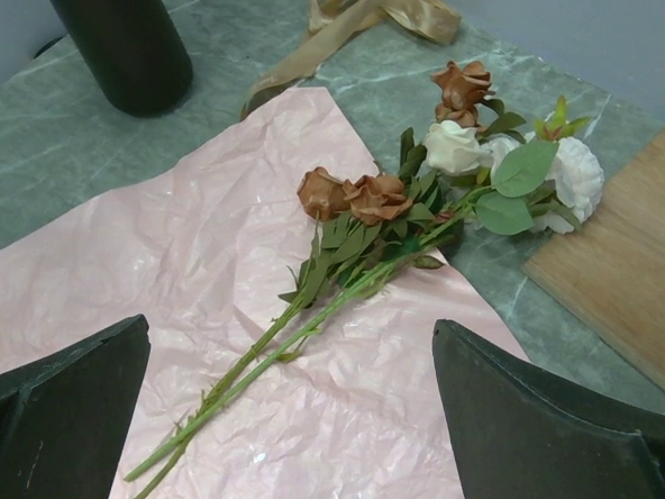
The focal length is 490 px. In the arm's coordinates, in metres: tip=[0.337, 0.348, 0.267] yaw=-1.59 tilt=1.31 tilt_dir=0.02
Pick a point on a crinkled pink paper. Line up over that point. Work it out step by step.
Crinkled pink paper: pixel (322, 460)
Spot straight below the gripper: (338, 428)
Error right in the picture ≈ -0.013 m
Error up in the picture ≈ -0.022 m
Picture right, in the arm's axes = (cos(yaw), sin(yaw)) = (cos(-1.59), sin(-1.59)) = (-0.019, -1.000)
Picture up, in the arm's axes = (-sin(yaw), cos(yaw)) = (1.000, -0.019)
Move = error right * picture right + error up * picture up = -0.013 * (-0.019, -1.000) + (-0.022) * (1.000, -0.019) = (-0.022, 0.013) m
New position = tip + move = (0.337, 0.348) + (-0.022, 0.013) = (0.315, 0.361) m
Length of the move = sqrt((-0.022)^2 + 0.013^2) = 0.026 m
Lined up before the move (within 0.02 m)? 0.026 >= 0.02, so no
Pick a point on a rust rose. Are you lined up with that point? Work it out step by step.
Rust rose: pixel (379, 201)
Spot straight below the gripper: (338, 428)
Error right in the picture ≈ 0.038 m
Error up in the picture ≈ 0.154 m
Picture right, in the arm's axes = (cos(yaw), sin(yaw)) = (cos(-1.59), sin(-1.59)) = (-0.019, -1.000)
Picture up, in the arm's axes = (-sin(yaw), cos(yaw)) = (1.000, -0.019)
Move = error right * picture right + error up * picture up = 0.038 * (-0.019, -1.000) + 0.154 * (1.000, -0.019) = (0.153, -0.041) m
New position = tip + move = (0.337, 0.348) + (0.153, -0.041) = (0.490, 0.307) m
Length of the move = sqrt(0.153^2 + (-0.041)^2) = 0.158 m
Lined up (within 0.02 m)? 0.158 >= 0.02, so no
